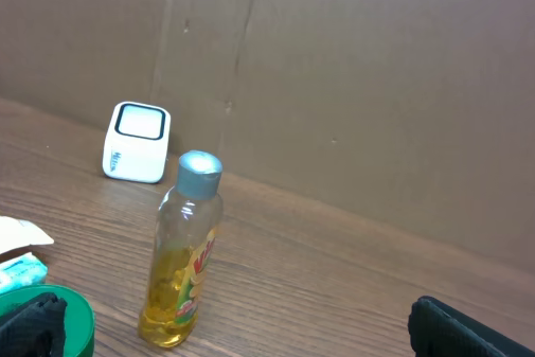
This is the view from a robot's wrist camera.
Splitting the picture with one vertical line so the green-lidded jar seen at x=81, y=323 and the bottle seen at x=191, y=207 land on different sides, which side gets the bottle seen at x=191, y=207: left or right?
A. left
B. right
B
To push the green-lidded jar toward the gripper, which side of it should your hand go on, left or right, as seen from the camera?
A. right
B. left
B
